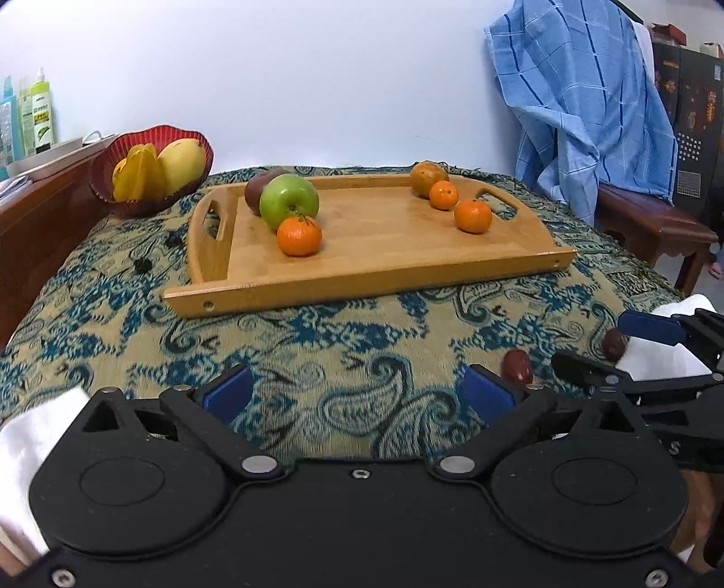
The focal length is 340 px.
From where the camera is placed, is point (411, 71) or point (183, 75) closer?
point (183, 75)

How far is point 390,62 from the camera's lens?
0.63 metres

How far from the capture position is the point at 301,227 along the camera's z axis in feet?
0.91

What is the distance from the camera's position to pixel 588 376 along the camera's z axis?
0.14 metres

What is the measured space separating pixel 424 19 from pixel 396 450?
815 mm

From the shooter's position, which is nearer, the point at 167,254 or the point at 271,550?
the point at 271,550

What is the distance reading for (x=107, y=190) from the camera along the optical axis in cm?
39.3

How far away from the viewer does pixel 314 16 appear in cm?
53.5

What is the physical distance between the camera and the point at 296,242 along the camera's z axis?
0.28 metres

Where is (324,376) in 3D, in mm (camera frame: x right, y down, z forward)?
(-21, 55, 198)

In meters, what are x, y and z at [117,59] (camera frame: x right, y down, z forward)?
(-0.519, -0.485, 0.457)

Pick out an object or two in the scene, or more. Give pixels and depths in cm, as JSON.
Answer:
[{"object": "red bowl", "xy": [102, 174], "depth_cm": 40.4}, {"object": "green apple", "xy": [289, 200], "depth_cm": 29.7}, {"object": "patterned cloth", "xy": [317, 324], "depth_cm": 23.4}, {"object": "wooden tray", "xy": [376, 279], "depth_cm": 25.0}]

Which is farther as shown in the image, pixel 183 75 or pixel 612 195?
pixel 612 195

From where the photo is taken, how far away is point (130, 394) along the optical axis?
17.0 centimetres

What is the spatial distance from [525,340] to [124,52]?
85.7 cm

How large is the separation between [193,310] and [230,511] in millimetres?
200

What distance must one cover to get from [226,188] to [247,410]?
0.31m

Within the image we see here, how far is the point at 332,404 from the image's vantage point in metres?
0.18
